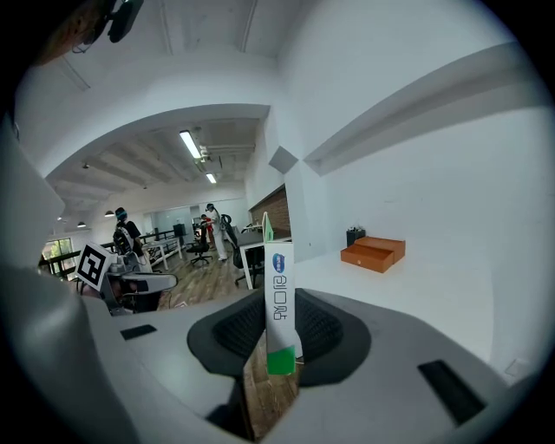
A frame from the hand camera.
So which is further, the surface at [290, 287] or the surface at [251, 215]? surface at [251, 215]
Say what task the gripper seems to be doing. holding a slim carton
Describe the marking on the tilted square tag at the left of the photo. It has a black and white square marker pattern, like a fiducial code.
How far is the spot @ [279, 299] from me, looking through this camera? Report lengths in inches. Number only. 3.8
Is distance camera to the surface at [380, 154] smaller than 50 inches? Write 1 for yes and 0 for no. 1
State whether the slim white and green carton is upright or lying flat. upright
